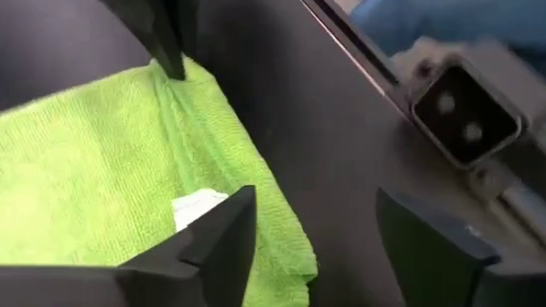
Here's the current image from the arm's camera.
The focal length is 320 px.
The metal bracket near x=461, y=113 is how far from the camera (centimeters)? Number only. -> 13.7
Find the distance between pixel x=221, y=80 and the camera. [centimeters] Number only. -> 18.1
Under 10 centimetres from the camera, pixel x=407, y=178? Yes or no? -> no
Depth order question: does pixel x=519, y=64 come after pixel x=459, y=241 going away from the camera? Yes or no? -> yes
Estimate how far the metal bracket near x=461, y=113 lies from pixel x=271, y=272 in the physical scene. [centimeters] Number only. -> 10.9
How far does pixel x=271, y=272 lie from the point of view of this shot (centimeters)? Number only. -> 13.8
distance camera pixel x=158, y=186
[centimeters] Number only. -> 15.5
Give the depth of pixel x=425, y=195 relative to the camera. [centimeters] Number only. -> 15.2
